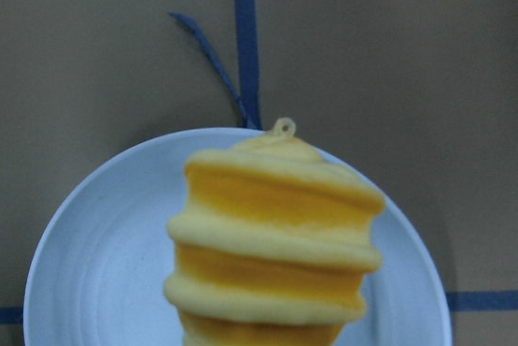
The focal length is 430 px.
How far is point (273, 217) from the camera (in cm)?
12.1
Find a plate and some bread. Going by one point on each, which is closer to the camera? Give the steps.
Plate: at (99, 303), depth: about 23.1 cm
Bread: at (274, 267), depth: about 12.0 cm
Compare the depths: 12.0 < 23.1
Answer: bread
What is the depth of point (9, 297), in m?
0.25
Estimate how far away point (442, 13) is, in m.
0.19
